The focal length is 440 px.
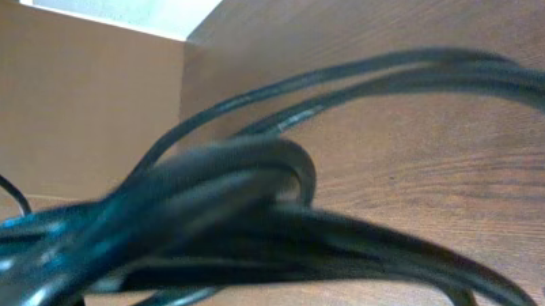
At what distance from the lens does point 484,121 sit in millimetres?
371

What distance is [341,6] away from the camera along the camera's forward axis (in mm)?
554

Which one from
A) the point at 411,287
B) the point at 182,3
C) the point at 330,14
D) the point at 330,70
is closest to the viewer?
the point at 411,287

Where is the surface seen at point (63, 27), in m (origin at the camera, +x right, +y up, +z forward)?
(-0.472, 0.283, 0.956)

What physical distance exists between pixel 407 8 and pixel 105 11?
73.4cm

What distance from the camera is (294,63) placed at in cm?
63.1

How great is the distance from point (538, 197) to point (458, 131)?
0.085 meters

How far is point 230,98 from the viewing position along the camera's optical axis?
73.9 cm

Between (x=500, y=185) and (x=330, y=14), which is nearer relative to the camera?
(x=500, y=185)

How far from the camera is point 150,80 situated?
1.041m

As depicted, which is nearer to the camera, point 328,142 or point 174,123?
point 328,142

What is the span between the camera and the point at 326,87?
549 millimetres

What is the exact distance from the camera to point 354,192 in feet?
1.606

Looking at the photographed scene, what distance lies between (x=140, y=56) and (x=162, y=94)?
0.104 metres

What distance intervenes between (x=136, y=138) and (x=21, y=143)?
250 mm

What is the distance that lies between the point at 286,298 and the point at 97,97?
657 mm

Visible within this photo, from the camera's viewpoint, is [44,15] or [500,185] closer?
[500,185]

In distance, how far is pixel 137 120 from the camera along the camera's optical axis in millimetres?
1010

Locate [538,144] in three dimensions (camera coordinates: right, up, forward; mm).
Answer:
(182, 5, 333)

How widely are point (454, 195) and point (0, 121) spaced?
2.847 feet

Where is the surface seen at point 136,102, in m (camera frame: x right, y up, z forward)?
(-0.321, 0.119, 1.015)

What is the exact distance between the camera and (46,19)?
941 mm

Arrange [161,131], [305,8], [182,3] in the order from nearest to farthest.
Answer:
[305,8]
[182,3]
[161,131]
